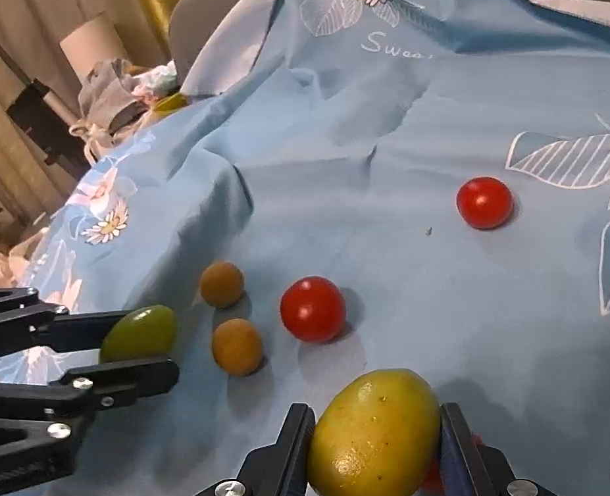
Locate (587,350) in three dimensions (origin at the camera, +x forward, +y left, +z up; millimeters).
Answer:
(133, -115, -40)

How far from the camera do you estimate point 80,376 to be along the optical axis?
5.44 inches

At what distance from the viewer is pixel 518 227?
0.195m

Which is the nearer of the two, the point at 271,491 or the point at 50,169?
the point at 271,491

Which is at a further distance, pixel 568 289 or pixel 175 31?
pixel 175 31

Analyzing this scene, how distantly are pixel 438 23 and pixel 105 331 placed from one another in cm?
43.5

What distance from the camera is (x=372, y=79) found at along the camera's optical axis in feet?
1.086

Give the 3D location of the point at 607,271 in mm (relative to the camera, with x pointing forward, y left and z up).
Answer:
(149, -138, -6)

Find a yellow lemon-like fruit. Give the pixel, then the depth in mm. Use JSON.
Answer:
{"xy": [374, 445], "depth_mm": 89}

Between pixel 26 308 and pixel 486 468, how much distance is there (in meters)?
0.203

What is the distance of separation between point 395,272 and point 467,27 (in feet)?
1.131

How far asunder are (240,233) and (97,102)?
1.855ft

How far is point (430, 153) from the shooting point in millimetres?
229

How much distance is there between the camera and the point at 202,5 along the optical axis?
1.839ft

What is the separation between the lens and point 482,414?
0.444 ft

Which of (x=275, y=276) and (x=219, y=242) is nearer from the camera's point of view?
(x=275, y=276)

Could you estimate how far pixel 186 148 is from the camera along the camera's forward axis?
0.416 meters

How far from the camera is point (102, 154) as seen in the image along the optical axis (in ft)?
2.148
